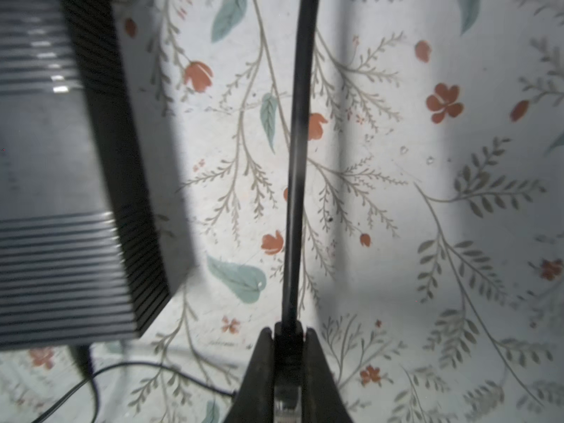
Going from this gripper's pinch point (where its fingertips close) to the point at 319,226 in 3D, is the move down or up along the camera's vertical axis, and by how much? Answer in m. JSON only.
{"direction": "up", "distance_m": 0.041}

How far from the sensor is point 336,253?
0.122m

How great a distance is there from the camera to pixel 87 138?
0.082 metres

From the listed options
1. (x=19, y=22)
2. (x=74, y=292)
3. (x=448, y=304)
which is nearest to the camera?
(x=19, y=22)

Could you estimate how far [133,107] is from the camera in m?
0.104

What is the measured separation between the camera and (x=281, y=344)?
83 millimetres

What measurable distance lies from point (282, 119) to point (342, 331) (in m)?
0.110

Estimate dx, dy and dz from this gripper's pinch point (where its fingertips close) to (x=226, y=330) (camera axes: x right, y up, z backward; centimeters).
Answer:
(-3.2, -1.2, -3.6)

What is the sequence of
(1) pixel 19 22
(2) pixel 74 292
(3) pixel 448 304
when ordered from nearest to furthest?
1. (1) pixel 19 22
2. (2) pixel 74 292
3. (3) pixel 448 304

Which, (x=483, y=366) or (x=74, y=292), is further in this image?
(x=483, y=366)

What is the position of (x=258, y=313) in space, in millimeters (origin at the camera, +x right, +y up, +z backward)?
(-12, -51, -129)

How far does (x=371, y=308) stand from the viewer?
0.426 ft

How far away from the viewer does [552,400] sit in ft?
0.486

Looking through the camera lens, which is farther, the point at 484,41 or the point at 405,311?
the point at 405,311

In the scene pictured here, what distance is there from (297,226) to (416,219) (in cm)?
7.1

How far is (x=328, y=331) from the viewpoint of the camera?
0.133 m

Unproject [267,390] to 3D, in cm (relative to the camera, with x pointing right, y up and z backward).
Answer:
(-0.3, -4.1, -5.9)

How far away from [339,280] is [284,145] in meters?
0.071

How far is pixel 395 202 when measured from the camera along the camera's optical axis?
4.56 inches

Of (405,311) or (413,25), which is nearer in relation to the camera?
(413,25)

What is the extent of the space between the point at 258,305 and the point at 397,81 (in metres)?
0.122

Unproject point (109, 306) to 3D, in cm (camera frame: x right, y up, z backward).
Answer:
(-6.7, -3.5, -9.6)

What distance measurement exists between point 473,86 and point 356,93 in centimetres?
5.4

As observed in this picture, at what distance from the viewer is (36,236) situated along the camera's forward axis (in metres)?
0.090

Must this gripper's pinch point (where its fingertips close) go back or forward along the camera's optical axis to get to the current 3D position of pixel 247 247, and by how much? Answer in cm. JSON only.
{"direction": "forward", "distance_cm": 2.5}

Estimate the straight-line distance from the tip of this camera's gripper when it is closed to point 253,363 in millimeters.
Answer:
29

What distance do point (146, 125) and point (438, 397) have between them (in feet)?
0.708
